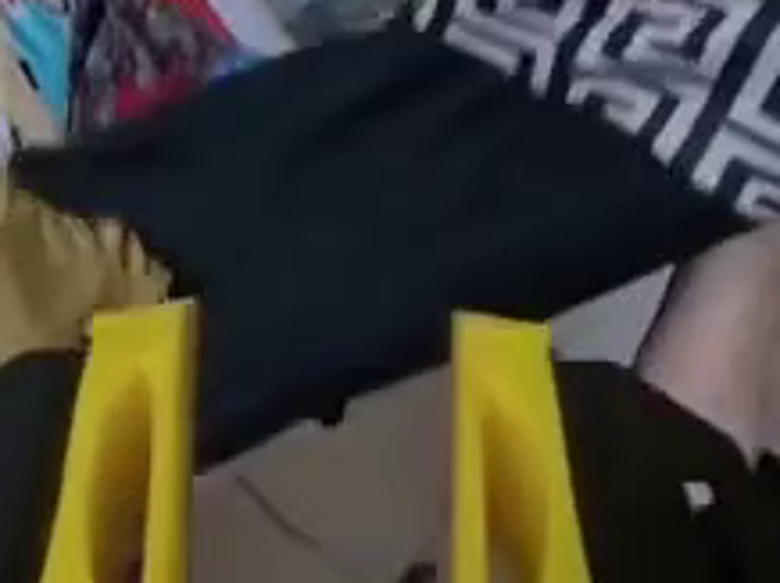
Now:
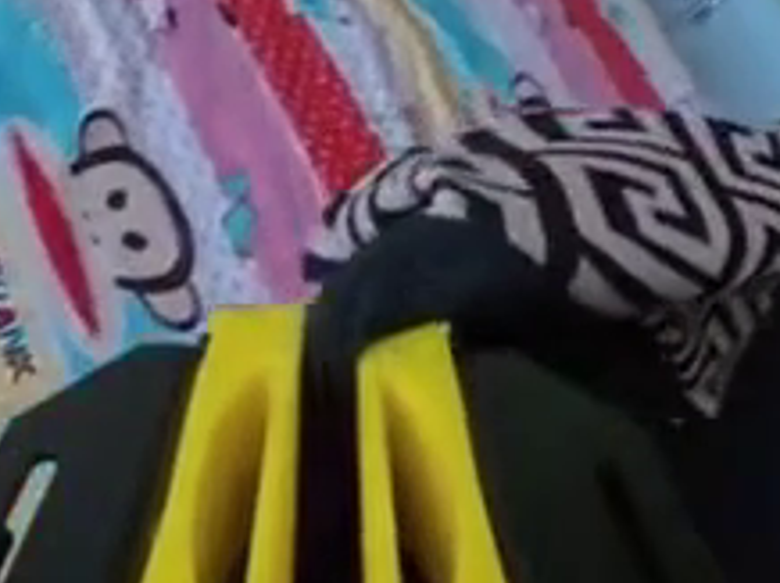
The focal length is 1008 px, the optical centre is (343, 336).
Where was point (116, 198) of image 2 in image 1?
out of view
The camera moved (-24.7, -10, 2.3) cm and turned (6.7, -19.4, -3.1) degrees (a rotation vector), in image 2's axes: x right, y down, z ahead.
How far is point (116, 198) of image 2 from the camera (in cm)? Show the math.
Match in image 1: out of view, so can't triangulate
Depth ≈ 87.0 cm
